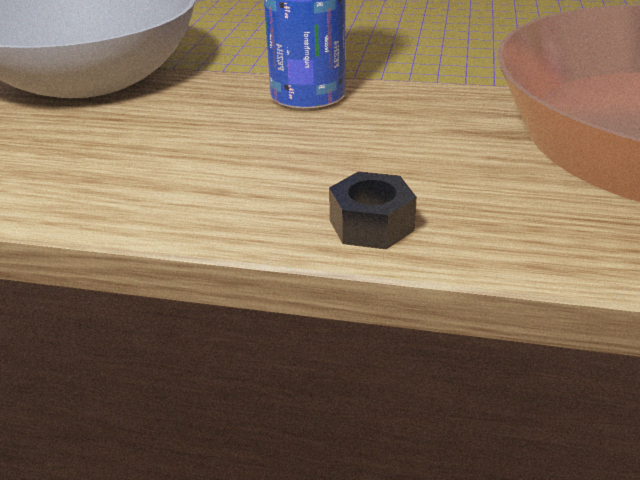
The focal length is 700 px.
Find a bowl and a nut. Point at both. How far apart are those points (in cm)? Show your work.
Bowl: at (88, 58), depth ≈ 44.6 cm
Nut: at (372, 219), depth ≈ 33.4 cm
Offset in the image plane ≈ 20.3 cm
Depth offset = 44.6 - 33.4 = 11.2 cm
Distance = √(offset in the image plane² + depth offset²) = √(20.3² + 11.2²) = 23.2 cm
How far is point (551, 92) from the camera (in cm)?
48.2
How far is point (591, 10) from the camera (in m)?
0.501
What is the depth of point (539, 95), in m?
0.474
